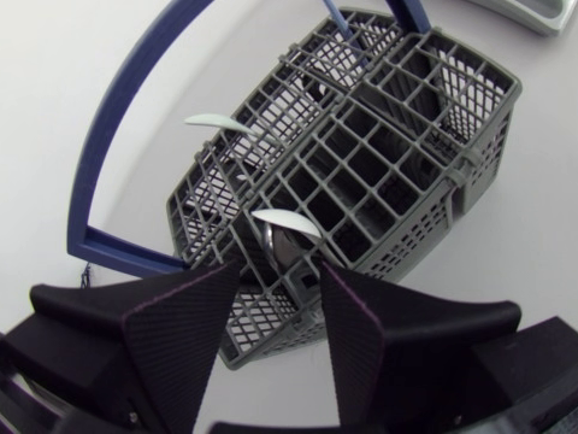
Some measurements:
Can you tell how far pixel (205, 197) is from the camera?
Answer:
Close to 184 mm.
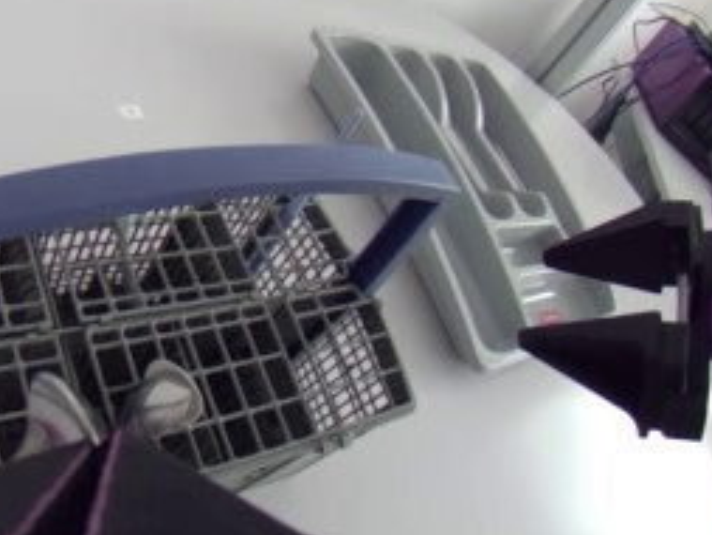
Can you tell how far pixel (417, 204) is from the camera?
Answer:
Close to 287 mm.
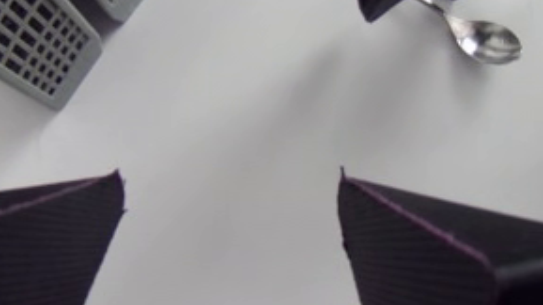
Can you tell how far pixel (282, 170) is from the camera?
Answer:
Close to 210 mm.
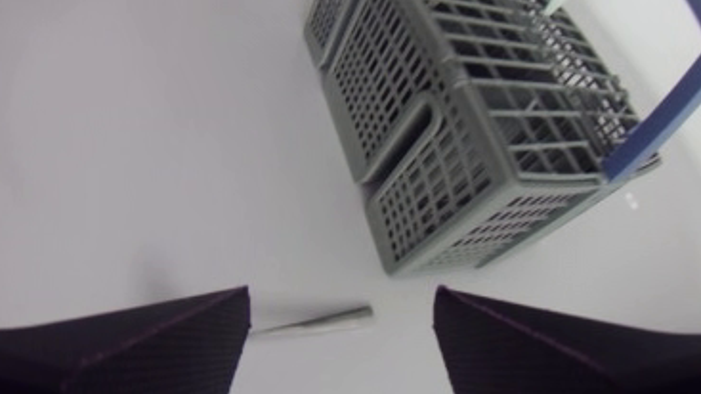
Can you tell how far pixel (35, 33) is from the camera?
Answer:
Close to 244 mm.
